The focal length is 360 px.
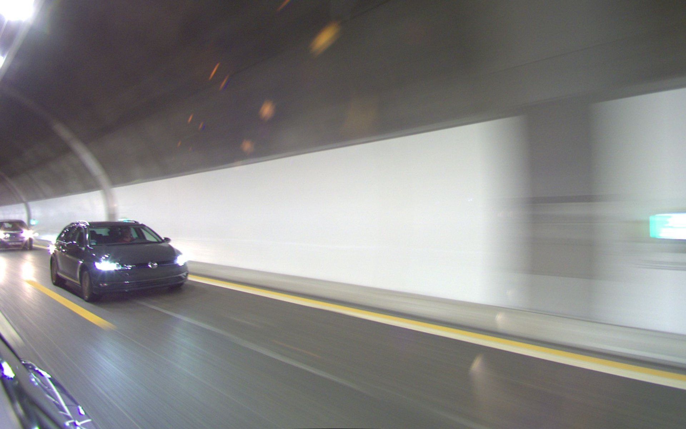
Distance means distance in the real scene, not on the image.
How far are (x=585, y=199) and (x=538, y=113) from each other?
1406 millimetres

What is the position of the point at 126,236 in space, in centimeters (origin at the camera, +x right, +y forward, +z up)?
(-542, 913, -57)

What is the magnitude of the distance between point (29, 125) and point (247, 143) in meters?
15.8

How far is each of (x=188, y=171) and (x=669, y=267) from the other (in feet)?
41.4

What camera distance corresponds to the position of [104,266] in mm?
7398

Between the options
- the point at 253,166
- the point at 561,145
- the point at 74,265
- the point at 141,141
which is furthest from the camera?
the point at 141,141

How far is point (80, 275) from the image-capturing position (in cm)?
757

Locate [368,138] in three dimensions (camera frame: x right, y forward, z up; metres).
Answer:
(0.65, 7.53, 1.53)

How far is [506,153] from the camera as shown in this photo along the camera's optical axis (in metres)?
5.86

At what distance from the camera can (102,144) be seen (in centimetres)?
1564

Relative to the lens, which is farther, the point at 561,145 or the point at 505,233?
the point at 505,233

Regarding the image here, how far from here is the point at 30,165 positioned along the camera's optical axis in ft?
77.5

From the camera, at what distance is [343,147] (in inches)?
315

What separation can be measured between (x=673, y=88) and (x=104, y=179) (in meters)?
20.8

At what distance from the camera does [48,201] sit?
87.0ft

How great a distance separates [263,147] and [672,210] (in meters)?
8.29

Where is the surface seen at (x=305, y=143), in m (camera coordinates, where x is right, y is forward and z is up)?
(-0.78, 8.64, 1.64)

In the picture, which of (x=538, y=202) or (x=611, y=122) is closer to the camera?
(x=611, y=122)

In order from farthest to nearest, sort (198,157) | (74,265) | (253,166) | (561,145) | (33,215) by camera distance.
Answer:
(33,215) → (198,157) → (253,166) → (74,265) → (561,145)

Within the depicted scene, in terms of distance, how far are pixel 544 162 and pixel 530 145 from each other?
32 cm

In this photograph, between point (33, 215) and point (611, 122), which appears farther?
point (33, 215)

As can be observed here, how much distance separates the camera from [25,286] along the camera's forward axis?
8153mm

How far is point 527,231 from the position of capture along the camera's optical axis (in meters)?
5.73
